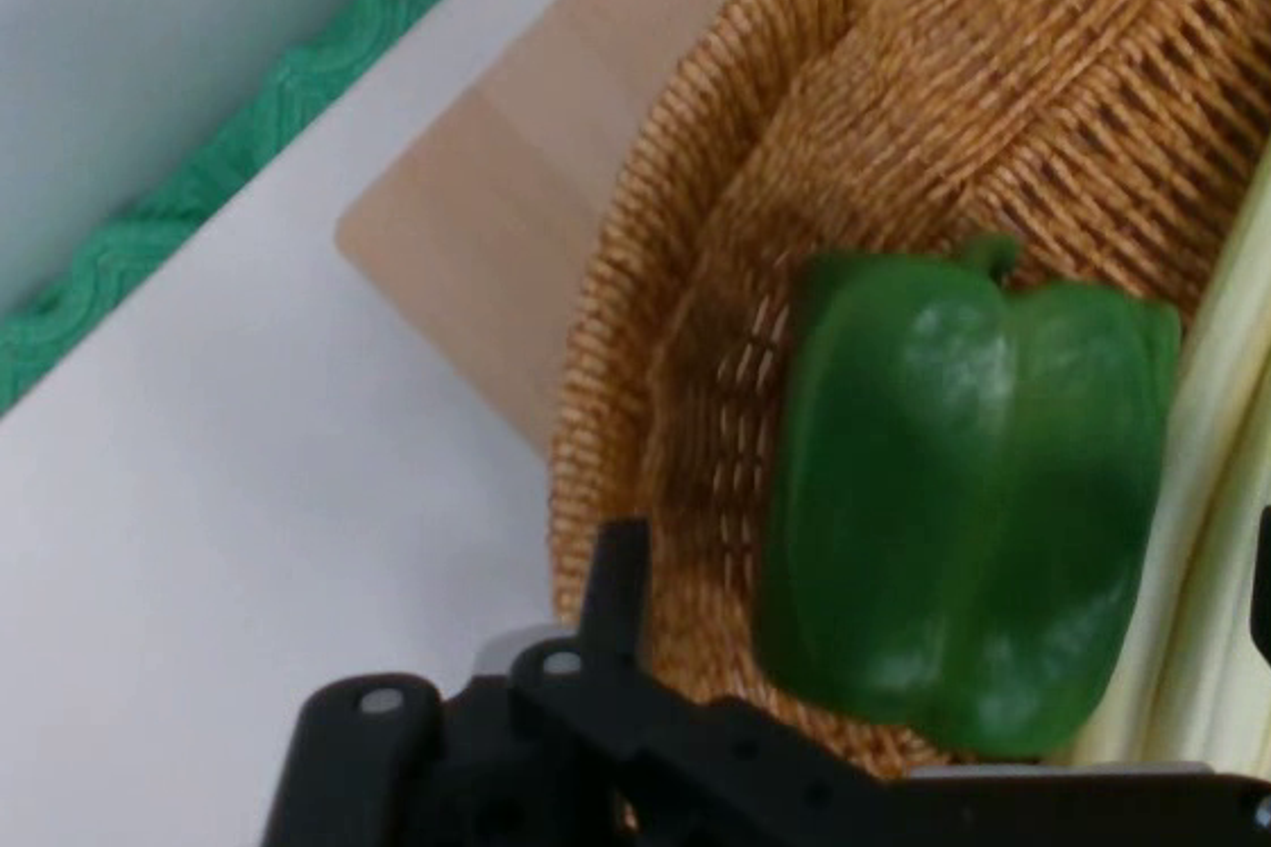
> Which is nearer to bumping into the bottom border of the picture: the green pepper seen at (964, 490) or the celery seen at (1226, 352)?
the green pepper
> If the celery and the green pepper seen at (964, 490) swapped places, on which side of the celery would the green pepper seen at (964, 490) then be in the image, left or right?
right
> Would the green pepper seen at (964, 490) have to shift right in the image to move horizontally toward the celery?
yes
